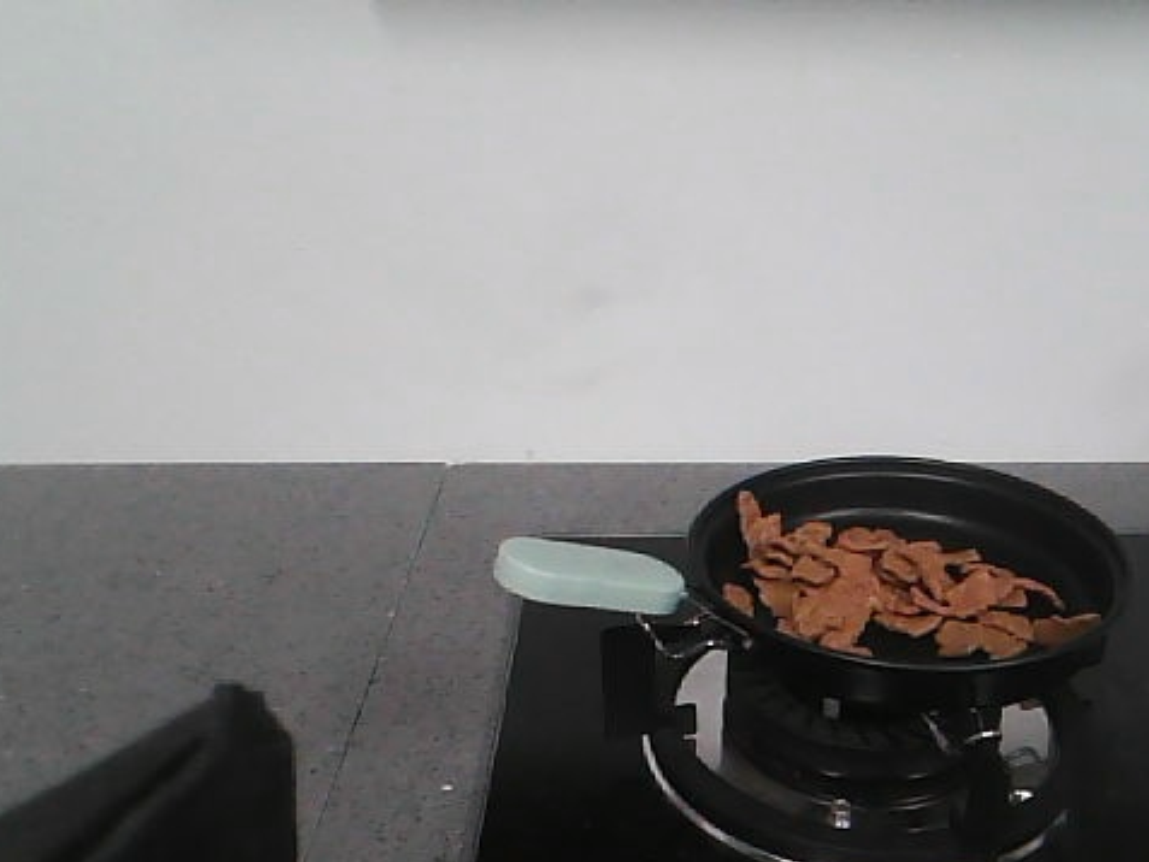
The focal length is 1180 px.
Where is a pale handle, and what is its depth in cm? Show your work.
Position in the image: (535, 567)
Opposite edges: (495, 564), (686, 590)
Apparent span = √((686 - 495)² + (590 - 564)²) = 193 px
Actual span ≈ 6.5 cm
Depth = focal length × actual span / apparent span = 1180 × 6.5 / 193 = 39.7 cm
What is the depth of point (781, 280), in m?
0.67
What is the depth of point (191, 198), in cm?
63.3
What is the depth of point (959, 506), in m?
0.51
